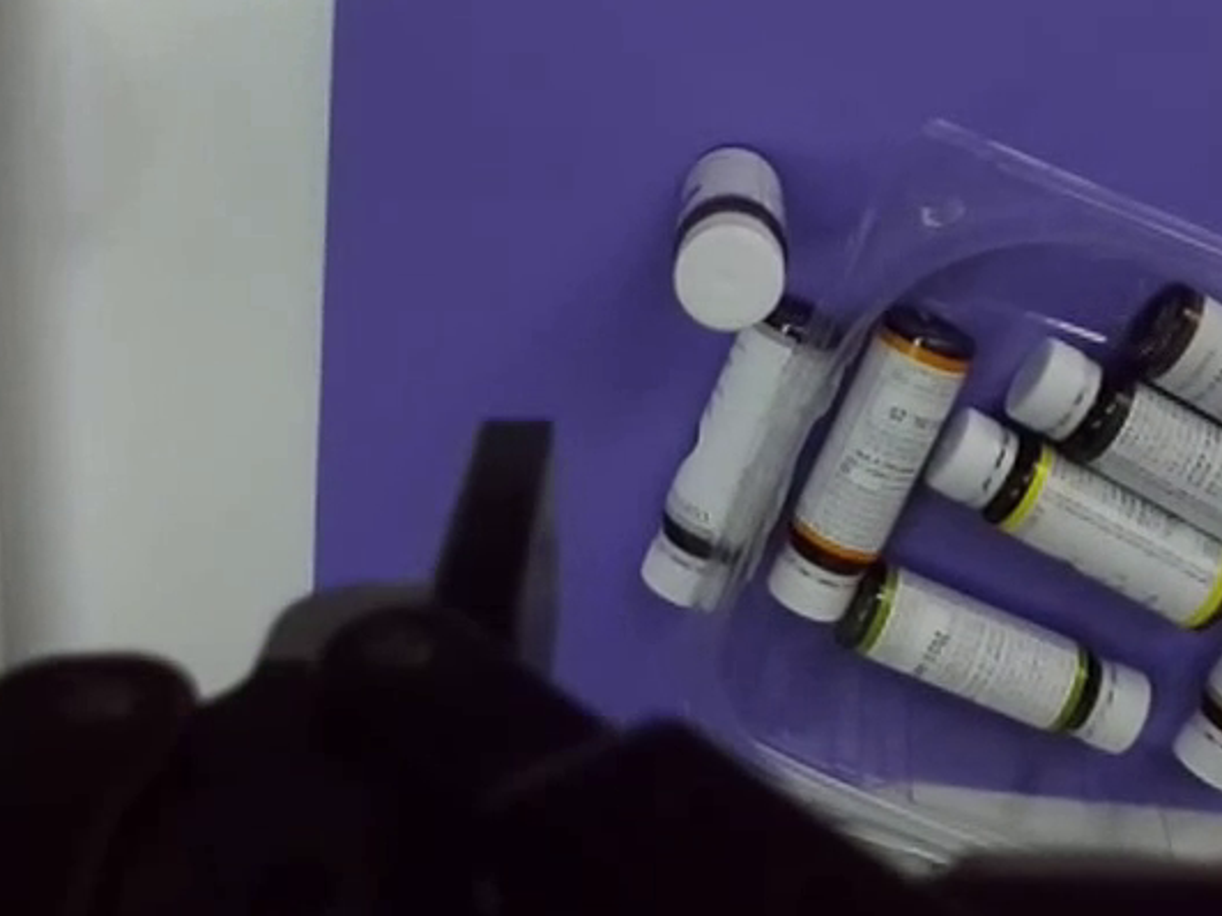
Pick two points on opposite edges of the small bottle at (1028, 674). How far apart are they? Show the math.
Physical span: about 8.3 cm
Edges: (851, 600), (1142, 722)
Apparent span = sqrt((1142 - 851)^2 + (722 - 600)^2) = 316 px
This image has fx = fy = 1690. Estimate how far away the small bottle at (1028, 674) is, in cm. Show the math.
Distance = focal length * physical span / apparent span = 1690 * 8.3 / 316 = 44.4 cm
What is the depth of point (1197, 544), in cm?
41.0
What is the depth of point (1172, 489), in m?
0.402
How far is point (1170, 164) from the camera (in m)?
0.407
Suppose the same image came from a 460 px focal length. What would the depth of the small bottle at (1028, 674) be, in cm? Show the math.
Distance = focal length * physical span / apparent span = 460 * 8.3 / 316 = 12.1 cm
